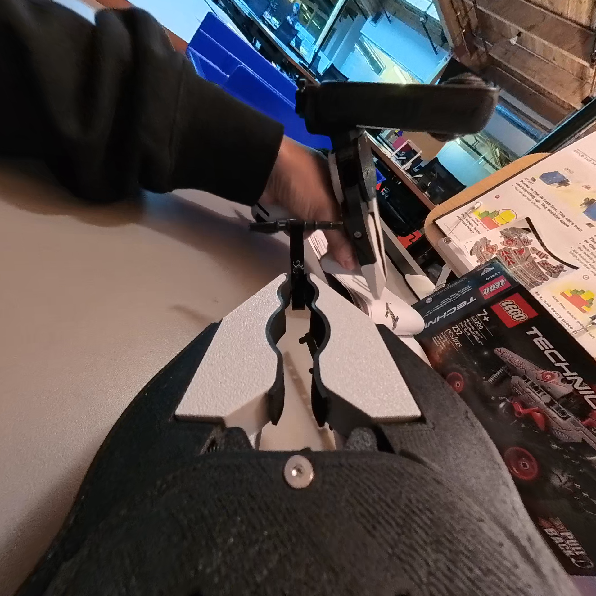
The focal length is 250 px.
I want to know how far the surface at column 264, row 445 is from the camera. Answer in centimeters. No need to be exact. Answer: Roughly 15 centimeters.
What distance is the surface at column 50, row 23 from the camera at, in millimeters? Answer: Somewhere near 129 millimeters.
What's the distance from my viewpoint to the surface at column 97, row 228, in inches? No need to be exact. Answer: Close to 7 inches.
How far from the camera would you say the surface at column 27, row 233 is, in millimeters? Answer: Roughly 139 millimeters from the viewpoint.
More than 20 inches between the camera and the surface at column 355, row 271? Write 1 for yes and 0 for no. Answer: 0
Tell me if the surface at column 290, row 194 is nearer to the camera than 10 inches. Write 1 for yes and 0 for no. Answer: 1
